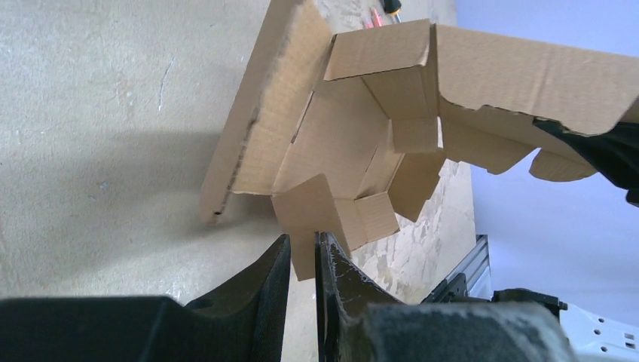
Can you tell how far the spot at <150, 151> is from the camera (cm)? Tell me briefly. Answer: 18.4 cm.
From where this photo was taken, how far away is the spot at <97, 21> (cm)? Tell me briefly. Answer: 16.7 cm from the camera.
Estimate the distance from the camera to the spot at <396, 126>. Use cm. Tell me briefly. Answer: Looks like 31.7 cm.
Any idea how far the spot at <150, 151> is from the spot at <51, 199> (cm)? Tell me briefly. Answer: Approximately 5.2 cm.
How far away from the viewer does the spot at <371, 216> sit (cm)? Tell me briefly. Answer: Estimated at 33.3 cm.
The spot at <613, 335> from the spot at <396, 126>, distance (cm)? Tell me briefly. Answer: The distance is about 36.1 cm.
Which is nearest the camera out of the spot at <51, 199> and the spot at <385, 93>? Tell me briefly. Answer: Should be the spot at <51, 199>.
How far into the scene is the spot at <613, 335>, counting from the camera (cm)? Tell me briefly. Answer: I'd say 37.7 cm.
